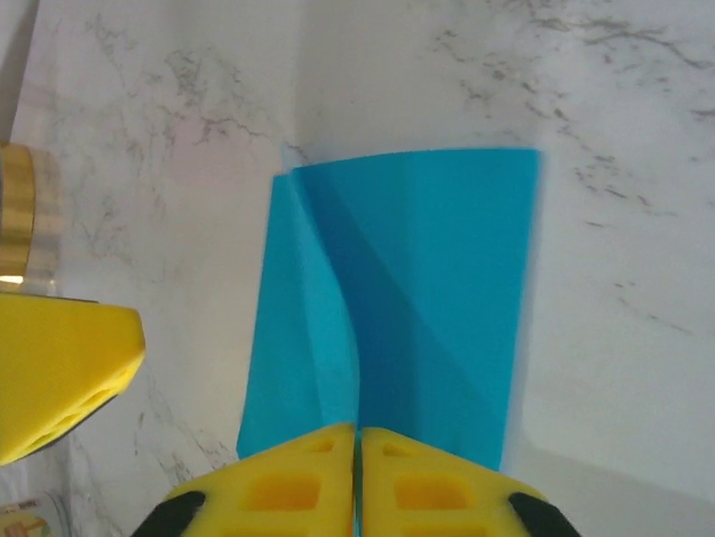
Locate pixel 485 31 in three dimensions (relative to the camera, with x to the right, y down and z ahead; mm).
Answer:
(33, -60, 115)

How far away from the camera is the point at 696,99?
8.5 cm

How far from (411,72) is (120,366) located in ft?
0.407

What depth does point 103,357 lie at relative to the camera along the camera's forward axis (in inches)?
5.44

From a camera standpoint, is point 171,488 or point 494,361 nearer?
point 494,361

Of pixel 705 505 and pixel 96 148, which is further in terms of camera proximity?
pixel 96 148

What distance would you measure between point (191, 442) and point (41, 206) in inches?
10.34

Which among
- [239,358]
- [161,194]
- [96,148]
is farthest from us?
[96,148]

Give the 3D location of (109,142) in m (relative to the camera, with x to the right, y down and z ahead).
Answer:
(-0.148, -0.075, 0.267)

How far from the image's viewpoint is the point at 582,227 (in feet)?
0.314

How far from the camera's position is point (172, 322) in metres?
0.201

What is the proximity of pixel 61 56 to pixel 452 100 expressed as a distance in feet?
1.177

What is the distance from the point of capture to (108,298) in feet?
0.813

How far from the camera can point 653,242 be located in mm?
87

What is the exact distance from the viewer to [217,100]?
0.194 m

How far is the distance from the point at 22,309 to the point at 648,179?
0.576ft

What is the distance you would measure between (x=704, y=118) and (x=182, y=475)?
8.08 inches

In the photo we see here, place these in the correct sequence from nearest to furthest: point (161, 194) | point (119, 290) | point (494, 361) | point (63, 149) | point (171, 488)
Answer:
1. point (494, 361)
2. point (171, 488)
3. point (161, 194)
4. point (119, 290)
5. point (63, 149)

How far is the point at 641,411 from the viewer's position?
0.282 ft

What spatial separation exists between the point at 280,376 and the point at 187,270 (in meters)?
0.075

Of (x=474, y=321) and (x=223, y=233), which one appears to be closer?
(x=474, y=321)

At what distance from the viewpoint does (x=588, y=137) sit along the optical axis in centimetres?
9.7

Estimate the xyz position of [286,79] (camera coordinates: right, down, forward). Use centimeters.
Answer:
(-2.6, -6.9, 16.5)
